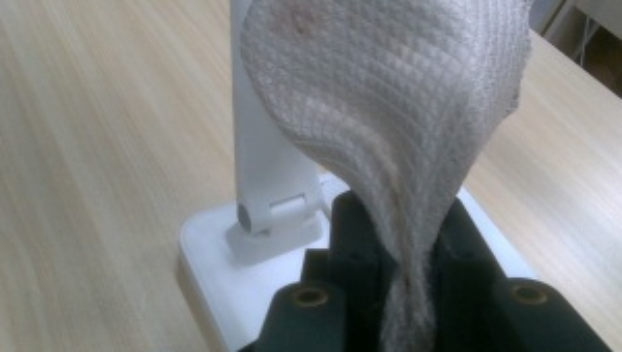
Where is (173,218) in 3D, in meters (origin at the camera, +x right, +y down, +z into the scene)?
(-0.071, 0.023, 0.242)

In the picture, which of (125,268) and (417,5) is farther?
(125,268)

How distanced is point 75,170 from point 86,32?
12.8 cm

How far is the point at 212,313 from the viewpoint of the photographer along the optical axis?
198mm

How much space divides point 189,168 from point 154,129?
3.7 cm

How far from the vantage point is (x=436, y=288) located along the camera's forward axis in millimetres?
78

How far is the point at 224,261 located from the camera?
0.213m

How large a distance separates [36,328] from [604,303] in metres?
0.304

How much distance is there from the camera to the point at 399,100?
0.081 meters

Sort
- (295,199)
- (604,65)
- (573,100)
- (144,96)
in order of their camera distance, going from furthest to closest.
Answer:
(604,65)
(573,100)
(144,96)
(295,199)

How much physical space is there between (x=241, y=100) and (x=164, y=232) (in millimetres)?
99

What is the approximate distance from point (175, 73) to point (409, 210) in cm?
27.2

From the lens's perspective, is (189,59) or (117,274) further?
(189,59)

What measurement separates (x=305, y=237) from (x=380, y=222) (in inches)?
5.57

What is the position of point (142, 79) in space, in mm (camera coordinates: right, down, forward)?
(-110, -63, 308)

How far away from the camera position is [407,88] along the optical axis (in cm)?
8.0

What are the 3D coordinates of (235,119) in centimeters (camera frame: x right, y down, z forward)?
(-2.8, -2.1, 17.6)

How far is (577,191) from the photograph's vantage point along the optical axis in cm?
32.8

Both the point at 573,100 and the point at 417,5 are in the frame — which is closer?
the point at 417,5

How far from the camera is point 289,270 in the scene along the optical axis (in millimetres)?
217

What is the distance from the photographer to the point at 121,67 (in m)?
0.312

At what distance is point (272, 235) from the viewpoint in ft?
0.692

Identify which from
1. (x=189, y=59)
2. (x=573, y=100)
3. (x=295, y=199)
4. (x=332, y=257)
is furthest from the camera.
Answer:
(x=573, y=100)
